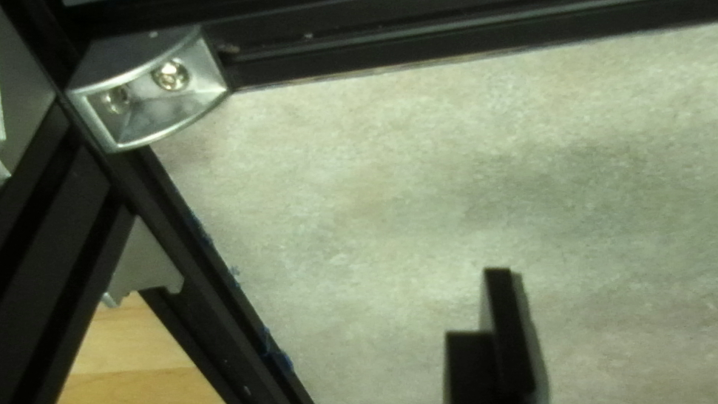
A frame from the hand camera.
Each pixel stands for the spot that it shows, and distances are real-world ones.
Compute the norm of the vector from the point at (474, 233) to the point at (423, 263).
21 mm.
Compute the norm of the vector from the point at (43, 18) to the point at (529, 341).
132 mm.
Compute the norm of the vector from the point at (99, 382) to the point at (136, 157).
154 mm.
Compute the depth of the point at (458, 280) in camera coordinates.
252 mm.
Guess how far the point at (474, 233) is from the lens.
236 mm.
